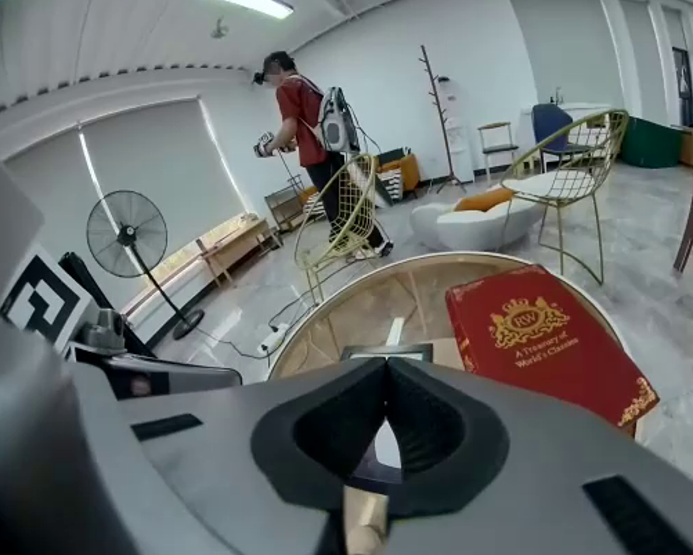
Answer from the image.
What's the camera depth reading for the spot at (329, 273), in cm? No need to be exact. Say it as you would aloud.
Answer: One hundred seventy-one centimetres.
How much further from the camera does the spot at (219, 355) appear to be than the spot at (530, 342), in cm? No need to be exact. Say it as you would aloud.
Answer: One hundred twenty-one centimetres.
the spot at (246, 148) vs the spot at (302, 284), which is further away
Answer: The spot at (246, 148).
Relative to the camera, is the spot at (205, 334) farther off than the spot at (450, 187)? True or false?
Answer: False.
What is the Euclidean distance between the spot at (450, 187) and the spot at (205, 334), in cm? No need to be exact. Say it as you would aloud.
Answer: Three hundred thirteen centimetres.
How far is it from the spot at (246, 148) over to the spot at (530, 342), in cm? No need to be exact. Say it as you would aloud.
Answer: Four hundred seven centimetres.
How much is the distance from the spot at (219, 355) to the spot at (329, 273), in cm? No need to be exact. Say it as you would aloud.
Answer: One hundred two centimetres.
